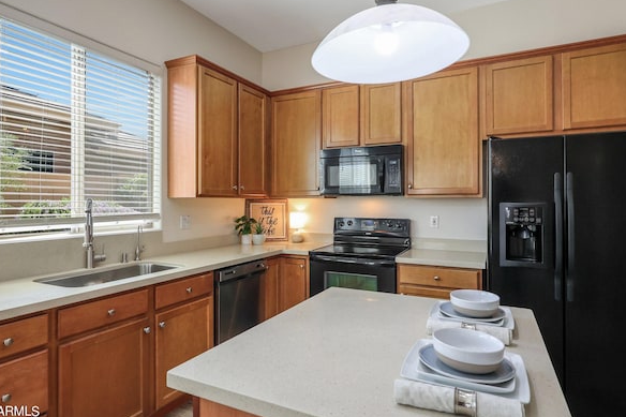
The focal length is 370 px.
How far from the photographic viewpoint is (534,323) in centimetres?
129

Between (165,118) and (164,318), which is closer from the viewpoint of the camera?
(164,318)

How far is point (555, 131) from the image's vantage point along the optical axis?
2576 mm

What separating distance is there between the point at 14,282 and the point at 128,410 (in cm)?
87

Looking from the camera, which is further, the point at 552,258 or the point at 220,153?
the point at 220,153

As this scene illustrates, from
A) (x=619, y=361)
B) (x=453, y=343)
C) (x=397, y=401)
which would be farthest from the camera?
(x=619, y=361)

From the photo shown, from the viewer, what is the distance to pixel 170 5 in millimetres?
2820

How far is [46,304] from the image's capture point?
154 cm

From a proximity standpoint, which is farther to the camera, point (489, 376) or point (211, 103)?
point (211, 103)

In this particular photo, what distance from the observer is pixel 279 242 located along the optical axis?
3.59m

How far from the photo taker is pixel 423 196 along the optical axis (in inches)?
118

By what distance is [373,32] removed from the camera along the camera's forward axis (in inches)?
50.9

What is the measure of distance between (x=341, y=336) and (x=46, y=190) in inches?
74.0

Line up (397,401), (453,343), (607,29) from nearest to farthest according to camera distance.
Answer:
(397,401) < (453,343) < (607,29)

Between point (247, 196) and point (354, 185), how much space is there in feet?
3.11

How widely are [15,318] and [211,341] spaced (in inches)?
48.4

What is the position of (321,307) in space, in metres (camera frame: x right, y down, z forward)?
(0.03, 0.39, 1.49)

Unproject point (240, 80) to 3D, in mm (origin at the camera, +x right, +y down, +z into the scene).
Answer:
(-608, -1072, 3119)

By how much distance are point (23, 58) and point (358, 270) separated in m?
2.43

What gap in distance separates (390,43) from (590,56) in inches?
79.1

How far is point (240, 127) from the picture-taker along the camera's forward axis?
3.14 meters

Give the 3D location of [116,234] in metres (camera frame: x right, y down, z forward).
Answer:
(-1.29, 0.17, 2.42)

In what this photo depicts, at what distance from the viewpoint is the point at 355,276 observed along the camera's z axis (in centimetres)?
284
